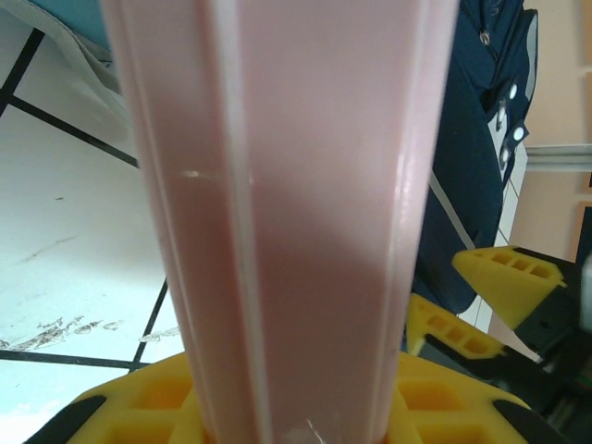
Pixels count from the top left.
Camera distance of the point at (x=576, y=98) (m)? 0.625
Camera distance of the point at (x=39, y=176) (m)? 0.157
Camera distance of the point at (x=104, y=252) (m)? 0.180
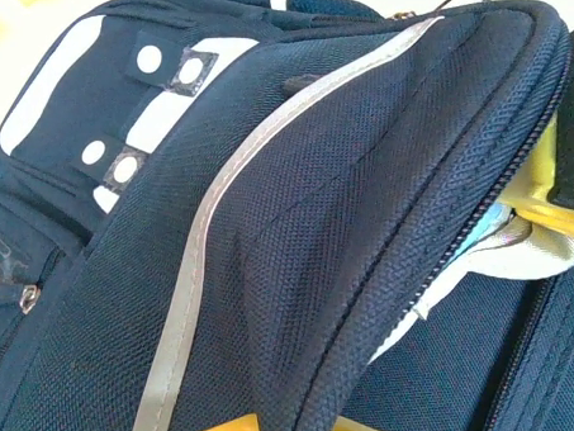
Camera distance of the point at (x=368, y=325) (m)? 0.070
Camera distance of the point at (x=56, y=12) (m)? 0.356
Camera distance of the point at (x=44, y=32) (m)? 0.358
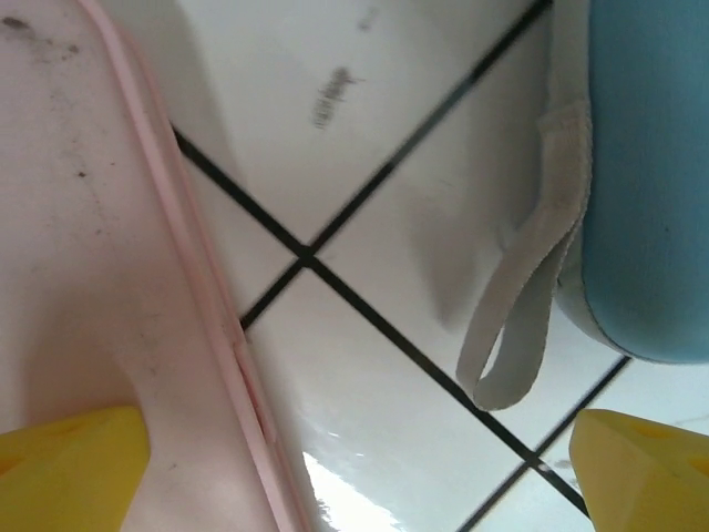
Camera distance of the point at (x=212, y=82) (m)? 0.110
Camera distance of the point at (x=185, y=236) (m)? 0.108
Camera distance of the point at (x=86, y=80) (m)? 0.100
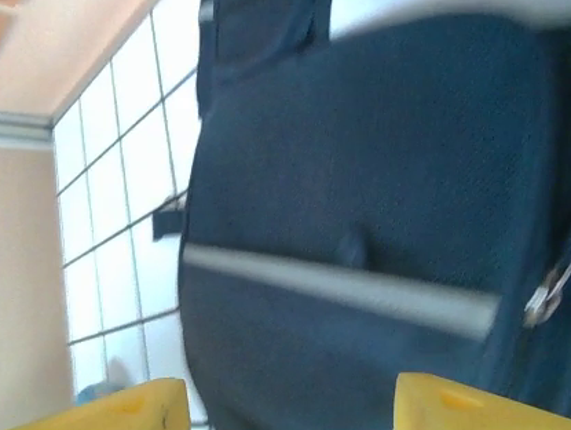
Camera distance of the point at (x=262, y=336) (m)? 0.244
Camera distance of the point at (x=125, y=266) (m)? 0.580
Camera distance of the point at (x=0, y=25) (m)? 0.582
